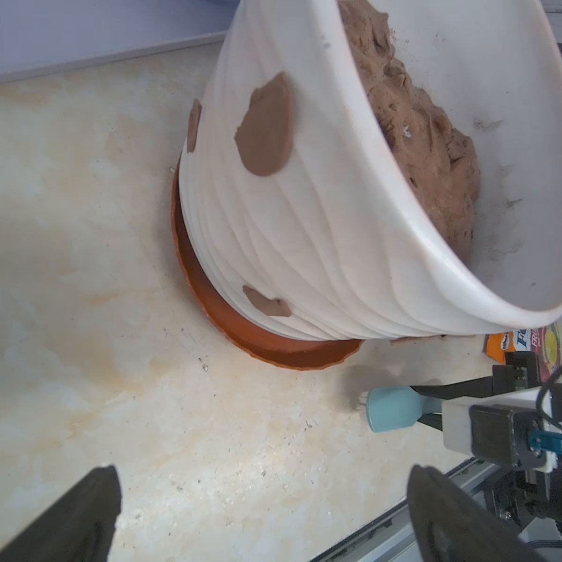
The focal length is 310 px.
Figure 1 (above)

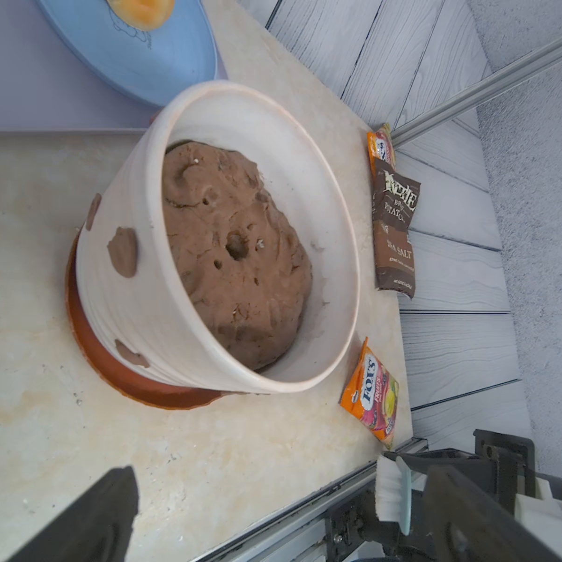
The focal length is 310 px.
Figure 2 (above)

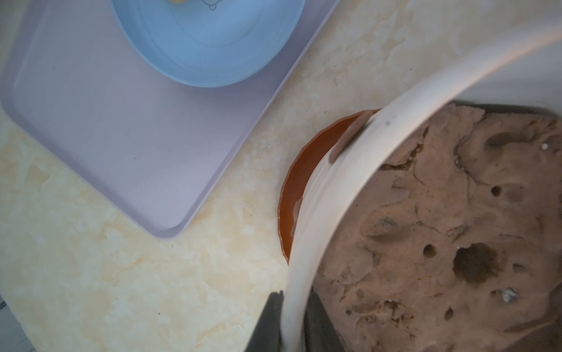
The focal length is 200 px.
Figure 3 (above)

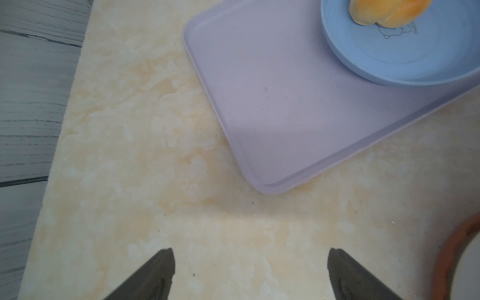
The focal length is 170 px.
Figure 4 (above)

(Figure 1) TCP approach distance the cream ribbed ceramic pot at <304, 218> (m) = 0.053
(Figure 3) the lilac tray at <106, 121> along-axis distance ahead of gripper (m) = 0.169
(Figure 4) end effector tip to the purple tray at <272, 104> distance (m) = 0.161
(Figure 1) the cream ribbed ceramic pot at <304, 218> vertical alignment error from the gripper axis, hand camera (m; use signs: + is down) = -0.058
